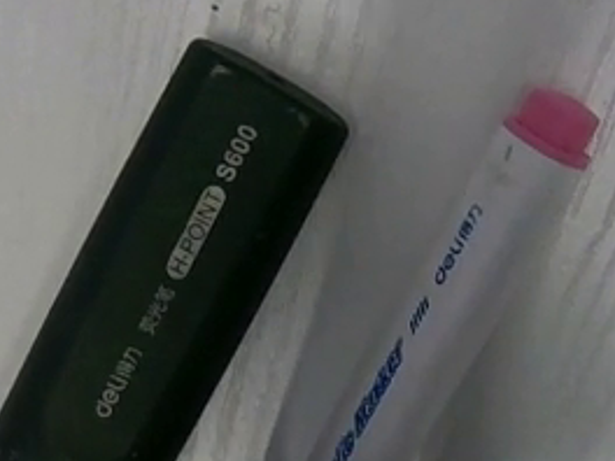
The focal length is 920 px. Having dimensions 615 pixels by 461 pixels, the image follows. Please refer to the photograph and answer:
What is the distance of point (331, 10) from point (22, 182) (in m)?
0.053

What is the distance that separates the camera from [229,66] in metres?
0.122

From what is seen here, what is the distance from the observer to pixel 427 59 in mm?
128

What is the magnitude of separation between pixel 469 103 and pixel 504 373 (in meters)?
0.041

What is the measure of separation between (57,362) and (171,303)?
0.065 ft

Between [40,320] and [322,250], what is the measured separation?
0.047 meters

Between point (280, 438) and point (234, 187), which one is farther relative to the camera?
point (280, 438)

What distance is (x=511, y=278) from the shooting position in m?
0.128

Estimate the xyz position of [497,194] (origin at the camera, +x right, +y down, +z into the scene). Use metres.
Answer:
(0.026, -0.005, 0.126)

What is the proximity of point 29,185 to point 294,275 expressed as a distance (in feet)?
0.138

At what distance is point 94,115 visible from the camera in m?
0.137

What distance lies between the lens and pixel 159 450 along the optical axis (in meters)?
0.136

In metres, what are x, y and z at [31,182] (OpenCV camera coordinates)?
(-0.041, -0.007, 0.141)

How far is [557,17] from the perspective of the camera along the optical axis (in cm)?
12.5

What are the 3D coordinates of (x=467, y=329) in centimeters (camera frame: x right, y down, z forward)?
(2.3, 1.4, 12.9)

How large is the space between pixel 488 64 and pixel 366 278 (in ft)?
0.114

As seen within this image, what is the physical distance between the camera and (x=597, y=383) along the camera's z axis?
13.7 centimetres

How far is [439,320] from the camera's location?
12.9cm

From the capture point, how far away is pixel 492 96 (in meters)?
0.128
